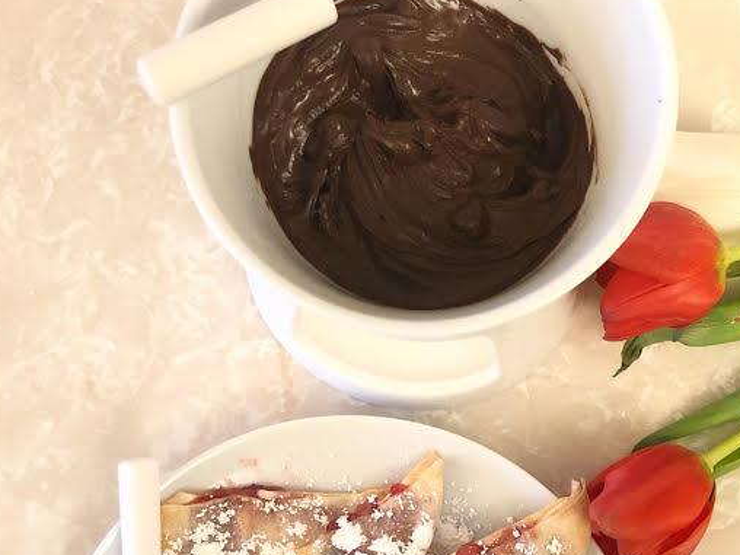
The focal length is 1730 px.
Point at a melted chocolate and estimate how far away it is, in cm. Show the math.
Position in the image: (420, 149)
Edge pixels: (260, 93), (580, 204)
Apparent span = sqrt((580 - 260)^2 + (204 - 93)^2) = 339 px
Physical span: about 10.0 cm
Distance = focal length * physical span / apparent span = 1730 * 10.0 / 339 = 51.0 cm
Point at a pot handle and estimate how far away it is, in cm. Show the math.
Position in the image: (380, 357)
Edge pixels: (270, 328), (491, 383)
Apparent span = sqrt((491 - 270)^2 + (383 - 328)^2) = 228 px
Physical span: about 7.6 cm
Distance = focal length * physical span / apparent span = 1730 * 7.6 / 228 = 57.7 cm
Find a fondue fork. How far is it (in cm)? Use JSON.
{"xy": [308, 6], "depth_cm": 46.3}
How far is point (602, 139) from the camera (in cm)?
50.3
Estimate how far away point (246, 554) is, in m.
0.58
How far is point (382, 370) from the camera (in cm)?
57.9
